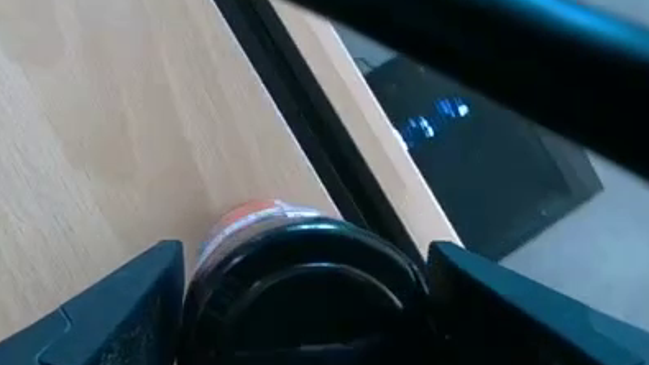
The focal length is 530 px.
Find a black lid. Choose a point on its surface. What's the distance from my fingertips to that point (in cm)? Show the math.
Where the fingertips would meet: pixel (310, 262), depth: about 10.9 cm
Black lid: pixel (311, 360), depth: about 8.7 cm
Ahead = object depth - fingertip depth = 8.7 - 10.9 = -2.2 cm
Right of the fingertips: about -0.2 cm
Down from the fingertips: about 1.2 cm
Distance = sqrt(ahead^2 + right^2 + down^2) = sqrt((-2.2)^2 + (-0.2)^2 + 1.2^2) = 2.5 cm
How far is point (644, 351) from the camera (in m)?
0.062
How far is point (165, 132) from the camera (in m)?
0.182
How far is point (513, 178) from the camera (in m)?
0.535
